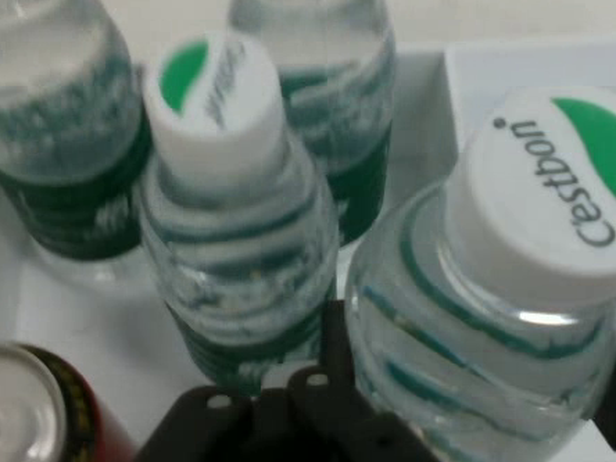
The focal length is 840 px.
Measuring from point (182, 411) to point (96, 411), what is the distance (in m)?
0.122

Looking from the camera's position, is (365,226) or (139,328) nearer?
(365,226)

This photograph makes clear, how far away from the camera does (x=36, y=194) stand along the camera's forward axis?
0.297 m

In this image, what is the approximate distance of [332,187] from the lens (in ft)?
0.962

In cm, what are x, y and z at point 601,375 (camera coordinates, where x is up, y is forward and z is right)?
(-2.6, 15.3, 5.4)

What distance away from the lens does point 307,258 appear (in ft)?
0.786

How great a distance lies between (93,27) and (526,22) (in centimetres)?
26.6

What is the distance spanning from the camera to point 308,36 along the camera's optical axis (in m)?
0.248

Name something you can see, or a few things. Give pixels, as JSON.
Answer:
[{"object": "held bottle", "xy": [516, 310]}]

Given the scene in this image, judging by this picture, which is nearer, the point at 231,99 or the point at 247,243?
the point at 231,99

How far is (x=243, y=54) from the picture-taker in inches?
7.85

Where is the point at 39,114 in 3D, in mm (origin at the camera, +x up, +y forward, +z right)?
(36, 263, -83)

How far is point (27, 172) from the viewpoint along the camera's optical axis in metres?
0.286

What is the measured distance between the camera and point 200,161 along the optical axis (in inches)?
7.83

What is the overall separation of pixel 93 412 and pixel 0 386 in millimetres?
27

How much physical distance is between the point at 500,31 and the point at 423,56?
0.410ft

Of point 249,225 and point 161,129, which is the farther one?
point 249,225

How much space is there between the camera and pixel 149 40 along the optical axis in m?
0.447
